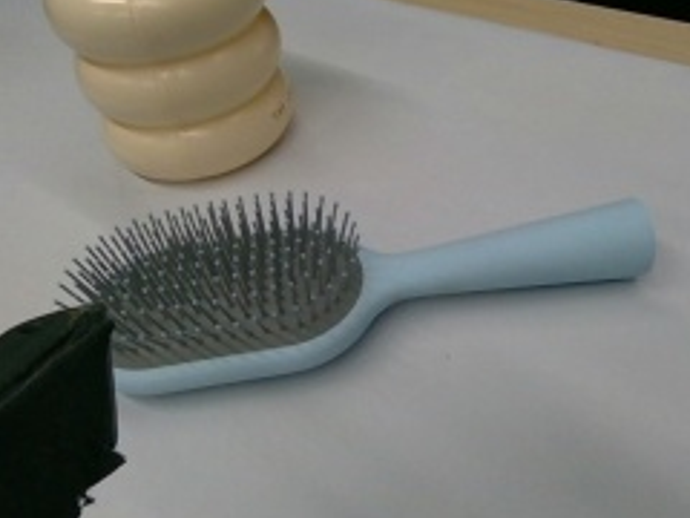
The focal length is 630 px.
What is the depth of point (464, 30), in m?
0.41
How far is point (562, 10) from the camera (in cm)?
45.9
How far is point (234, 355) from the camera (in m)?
0.22
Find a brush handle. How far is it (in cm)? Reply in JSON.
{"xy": [587, 246], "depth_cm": 23.5}
